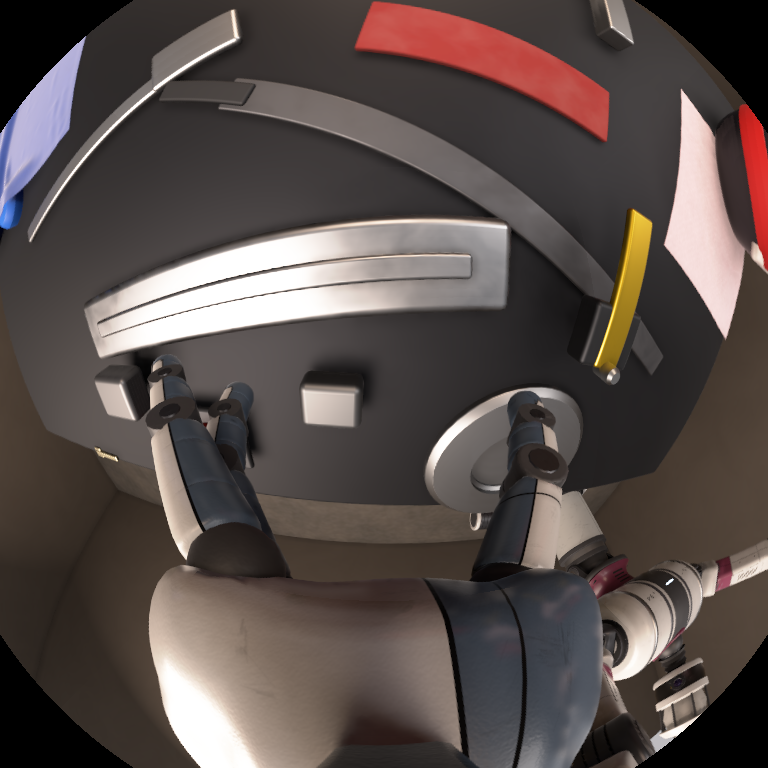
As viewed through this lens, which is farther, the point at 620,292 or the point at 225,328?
the point at 225,328

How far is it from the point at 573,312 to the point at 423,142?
0.223 m

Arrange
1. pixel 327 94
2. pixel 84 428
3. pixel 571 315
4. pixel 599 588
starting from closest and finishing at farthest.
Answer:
1. pixel 327 94
2. pixel 571 315
3. pixel 84 428
4. pixel 599 588

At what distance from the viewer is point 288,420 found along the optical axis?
0.301 m

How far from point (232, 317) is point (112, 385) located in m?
0.179

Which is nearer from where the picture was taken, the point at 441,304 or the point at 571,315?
the point at 441,304

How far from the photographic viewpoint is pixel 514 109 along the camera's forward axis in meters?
0.140

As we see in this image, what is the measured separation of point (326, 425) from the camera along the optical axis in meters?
0.262

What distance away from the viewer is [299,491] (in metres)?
0.367

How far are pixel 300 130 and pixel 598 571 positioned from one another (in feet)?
3.178

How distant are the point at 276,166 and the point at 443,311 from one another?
0.196 m

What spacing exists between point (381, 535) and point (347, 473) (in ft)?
5.658

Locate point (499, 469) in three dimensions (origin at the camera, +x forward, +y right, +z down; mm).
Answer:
(355, 164, 121)

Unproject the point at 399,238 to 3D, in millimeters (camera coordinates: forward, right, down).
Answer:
(193, 12, -112)

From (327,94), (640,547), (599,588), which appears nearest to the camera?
(327,94)

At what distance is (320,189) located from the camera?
0.185 m

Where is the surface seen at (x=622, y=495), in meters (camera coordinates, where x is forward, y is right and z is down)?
(1.654, 2.108, 0.985)

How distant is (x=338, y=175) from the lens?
180mm

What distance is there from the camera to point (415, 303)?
22.0 centimetres

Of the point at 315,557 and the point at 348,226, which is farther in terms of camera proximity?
the point at 315,557

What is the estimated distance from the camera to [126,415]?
22.3 centimetres

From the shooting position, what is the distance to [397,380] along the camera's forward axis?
0.279m

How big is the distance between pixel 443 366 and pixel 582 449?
29.2 cm
